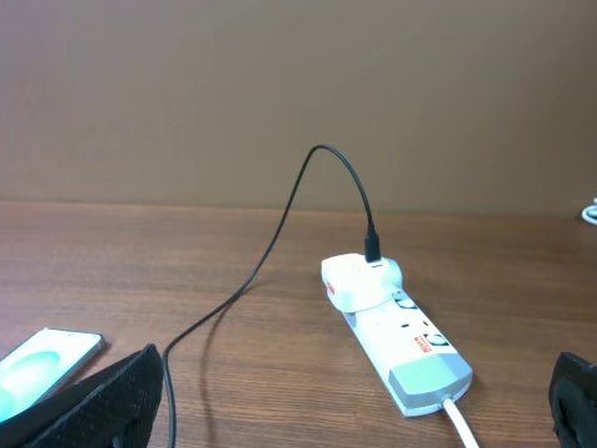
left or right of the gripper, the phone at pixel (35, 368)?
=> left
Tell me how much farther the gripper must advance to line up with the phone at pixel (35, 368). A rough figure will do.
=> 18 cm
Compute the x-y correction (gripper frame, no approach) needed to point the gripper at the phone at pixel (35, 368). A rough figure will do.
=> 27 cm to the left and 17 cm down
